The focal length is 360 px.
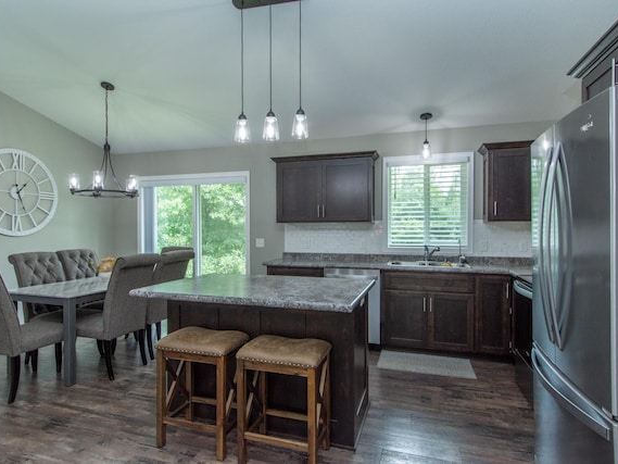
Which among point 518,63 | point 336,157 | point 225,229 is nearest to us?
point 518,63

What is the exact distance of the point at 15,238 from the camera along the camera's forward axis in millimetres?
4175

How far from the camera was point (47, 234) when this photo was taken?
4533 mm

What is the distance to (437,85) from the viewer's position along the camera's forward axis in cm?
332

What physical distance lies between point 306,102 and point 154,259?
2.16 meters

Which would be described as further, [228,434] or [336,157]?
[336,157]

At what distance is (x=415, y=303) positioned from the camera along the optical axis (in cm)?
369

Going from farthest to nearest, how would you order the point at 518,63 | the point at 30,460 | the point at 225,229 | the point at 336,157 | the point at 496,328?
the point at 225,229 > the point at 336,157 > the point at 496,328 > the point at 518,63 > the point at 30,460

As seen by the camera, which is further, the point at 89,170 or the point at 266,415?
the point at 89,170

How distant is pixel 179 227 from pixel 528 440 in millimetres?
4708

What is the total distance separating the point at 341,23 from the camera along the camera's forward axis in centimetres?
268

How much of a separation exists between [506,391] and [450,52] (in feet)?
8.86

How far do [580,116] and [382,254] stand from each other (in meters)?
3.00

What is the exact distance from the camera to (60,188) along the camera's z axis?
15.4 feet

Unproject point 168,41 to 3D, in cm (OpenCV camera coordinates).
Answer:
(-118, -159, 300)

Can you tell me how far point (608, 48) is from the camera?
1.81m

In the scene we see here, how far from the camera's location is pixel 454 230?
4149mm

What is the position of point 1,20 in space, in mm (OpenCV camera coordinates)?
(-2587, -1781, 2976)

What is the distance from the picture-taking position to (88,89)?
152 inches

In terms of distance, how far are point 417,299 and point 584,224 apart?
2.40 metres

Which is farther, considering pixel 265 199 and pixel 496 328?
pixel 265 199

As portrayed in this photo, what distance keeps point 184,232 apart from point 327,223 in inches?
88.0

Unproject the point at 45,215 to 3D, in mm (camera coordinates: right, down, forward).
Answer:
(-3348, -206, 4498)
